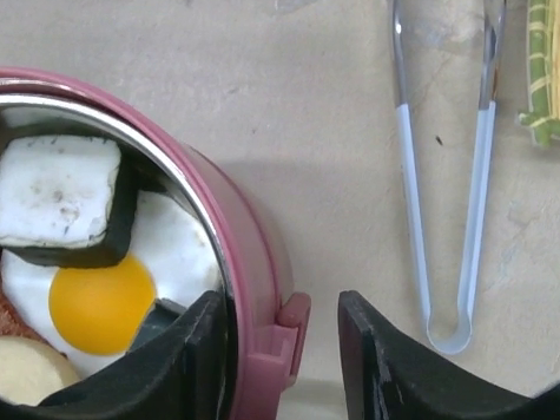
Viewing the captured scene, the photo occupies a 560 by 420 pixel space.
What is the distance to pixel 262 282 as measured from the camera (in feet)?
0.477

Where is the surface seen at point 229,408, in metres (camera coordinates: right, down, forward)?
(-0.013, 0.053, 0.134)

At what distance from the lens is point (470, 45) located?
0.944ft

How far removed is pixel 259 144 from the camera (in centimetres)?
29.7

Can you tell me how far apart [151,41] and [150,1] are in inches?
0.97

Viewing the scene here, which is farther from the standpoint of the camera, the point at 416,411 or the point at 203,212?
the point at 203,212

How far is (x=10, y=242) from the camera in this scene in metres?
0.162

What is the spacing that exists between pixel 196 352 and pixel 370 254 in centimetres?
18.4

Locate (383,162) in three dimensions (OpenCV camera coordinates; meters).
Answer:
(0.058, -0.027, 0.288)

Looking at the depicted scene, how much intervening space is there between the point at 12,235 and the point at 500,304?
0.238 metres

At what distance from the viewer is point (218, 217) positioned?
135 mm

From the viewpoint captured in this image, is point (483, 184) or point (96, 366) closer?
point (96, 366)

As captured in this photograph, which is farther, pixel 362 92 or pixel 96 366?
pixel 362 92

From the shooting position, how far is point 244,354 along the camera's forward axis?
0.436ft

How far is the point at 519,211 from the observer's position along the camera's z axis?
278 millimetres

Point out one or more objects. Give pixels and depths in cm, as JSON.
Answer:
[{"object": "white cube", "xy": [57, 191], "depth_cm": 16.6}, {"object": "white-and-yellow fried egg", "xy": [97, 301], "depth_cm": 18.0}]

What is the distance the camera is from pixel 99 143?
172 millimetres

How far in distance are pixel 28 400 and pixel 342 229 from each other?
18.3 centimetres
